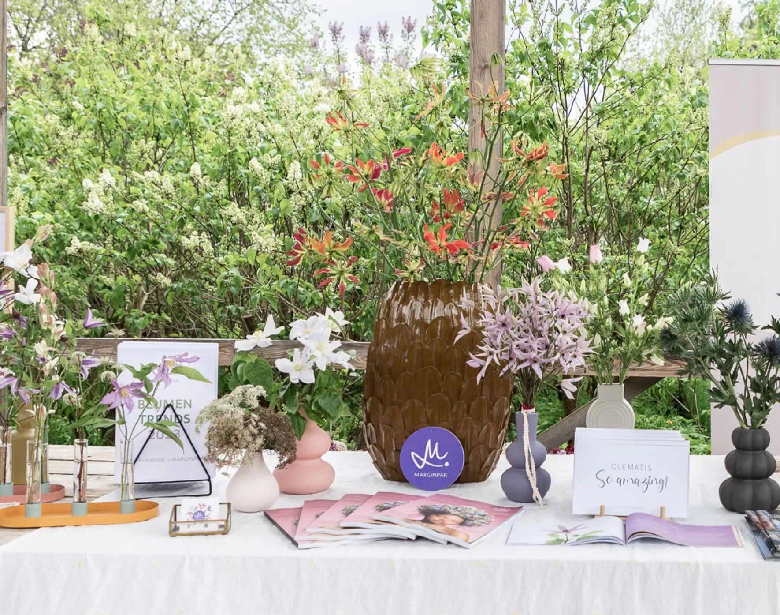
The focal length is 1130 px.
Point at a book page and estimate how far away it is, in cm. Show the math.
Position in the image: (569, 532)
Edges: (509, 534), (623, 529)
Apparent size = sqrt((623 - 509)**2 + (534 - 529)**2) = 114 px
Physical size ~ 20.7 cm
Distance from the camera = focal length * physical size / apparent size = 1130 * 20.7 / 114 = 205.2 cm
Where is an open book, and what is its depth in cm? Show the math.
Position in the image: (623, 531)
Edges: (511, 531), (738, 534)
Apparent size = sqrt((738 - 511)**2 + (534 - 531)**2) = 227 px
Physical size ~ 41.0 cm
Distance from the camera = focal length * physical size / apparent size = 1130 * 41.0 / 227 = 204.1 cm
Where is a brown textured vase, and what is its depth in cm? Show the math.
Position in the image: (431, 378)
Edges: (410, 283), (458, 481)
Apparent size = sqrt((458 - 410)**2 + (481 - 283)**2) = 204 px
Physical size ~ 42.7 cm
Distance from the camera = focal length * physical size / apparent size = 1130 * 42.7 / 204 = 236.5 cm
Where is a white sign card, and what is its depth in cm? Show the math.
Position in the image: (184, 406)
Edges: (162, 481), (176, 342)
Apparent size = sqrt((176 - 162)**2 + (481 - 342)**2) = 140 px
Physical size ~ 29.2 cm
Distance from the camera = focal length * physical size / apparent size = 1130 * 29.2 / 140 = 235.7 cm
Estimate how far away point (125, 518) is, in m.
2.123
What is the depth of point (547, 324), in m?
2.143
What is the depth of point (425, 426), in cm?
233.9
